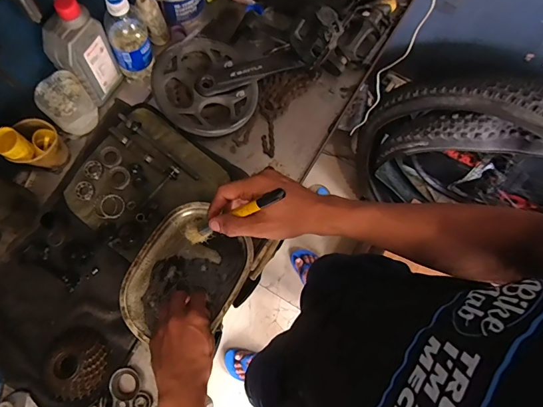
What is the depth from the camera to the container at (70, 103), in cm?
59.8
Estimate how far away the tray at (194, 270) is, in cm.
55.8
